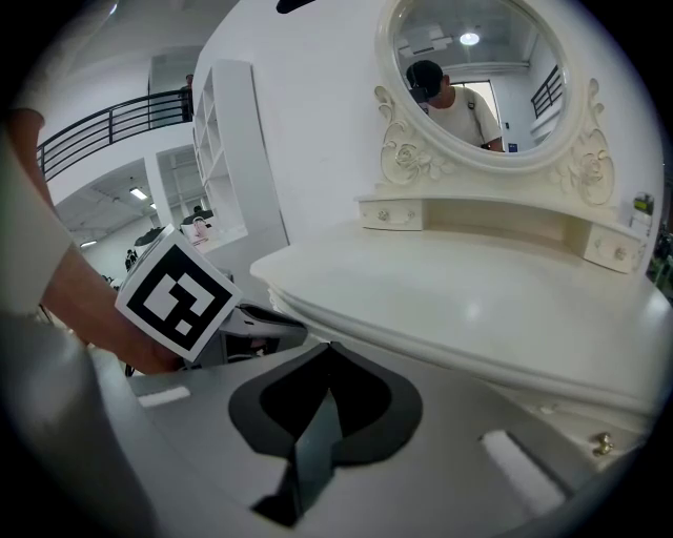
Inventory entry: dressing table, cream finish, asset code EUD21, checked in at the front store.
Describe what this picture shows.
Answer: A gripper is held in front of a cream dressing table with carved decoration, in a white room with a railed upper level, while a person in a dark cap is reflected in the mirror.
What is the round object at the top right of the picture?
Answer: A mirror in a cream frame
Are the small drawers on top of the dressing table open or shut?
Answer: The small drawers are shut.
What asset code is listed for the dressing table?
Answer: The asset code listed is EUD21.
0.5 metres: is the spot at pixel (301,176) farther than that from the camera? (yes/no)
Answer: Yes
